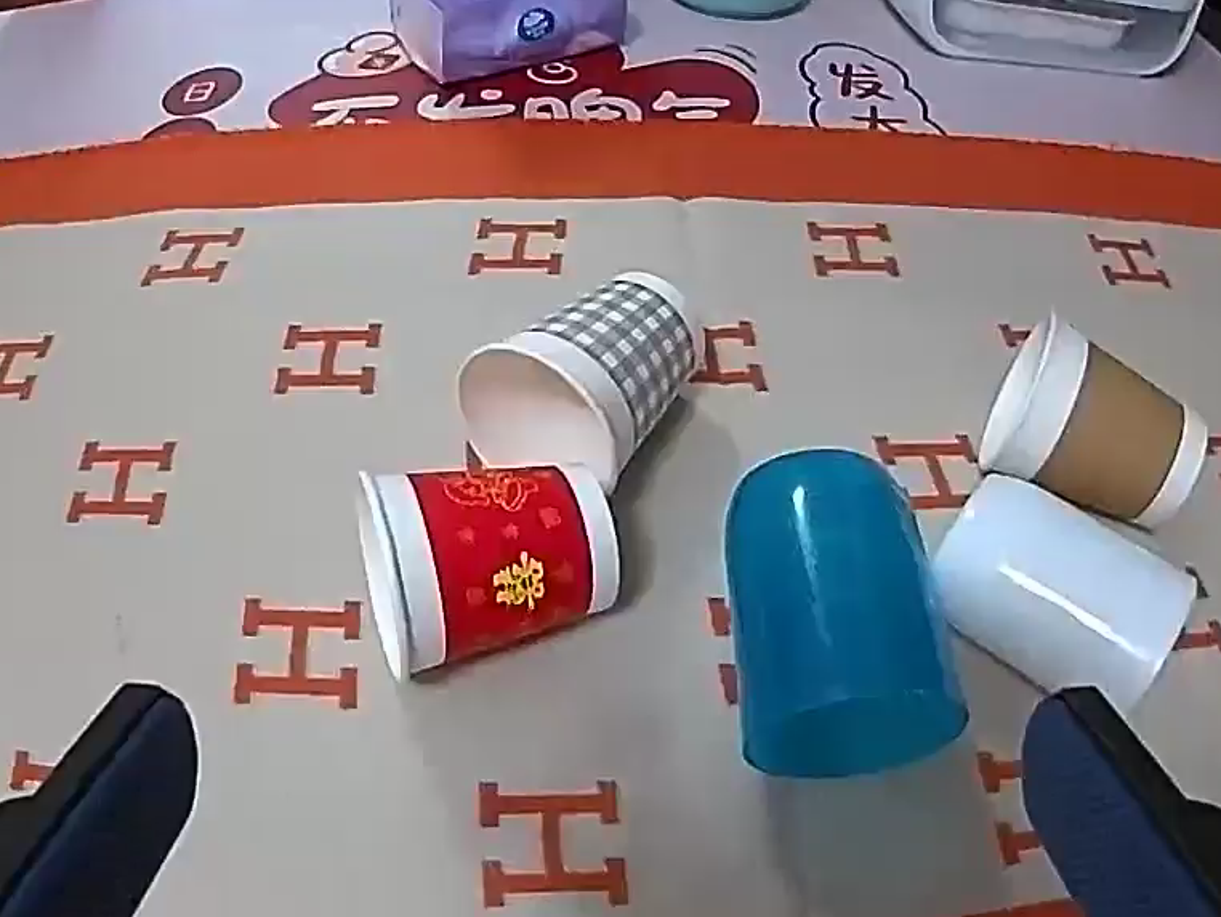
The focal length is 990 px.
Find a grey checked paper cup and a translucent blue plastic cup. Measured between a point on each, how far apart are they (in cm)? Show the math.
Grey checked paper cup: pixel (571, 390), depth ~ 34.7 cm
Translucent blue plastic cup: pixel (846, 678), depth ~ 28.4 cm
Gap across the image ~ 12.2 cm
Depth gap = 34.7 - 28.4 = 6.3 cm
Straight-line distance = sqrt(gap across the image**2 + depth gap**2) = sqrt(12.2**2 + 6.3**2) = 13.7 cm
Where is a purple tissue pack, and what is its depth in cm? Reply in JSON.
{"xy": [508, 7], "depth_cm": 59.7}
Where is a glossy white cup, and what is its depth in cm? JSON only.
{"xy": [1034, 577], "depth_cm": 31.6}
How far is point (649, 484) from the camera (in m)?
0.40
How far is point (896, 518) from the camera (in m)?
0.33
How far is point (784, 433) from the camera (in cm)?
42.3
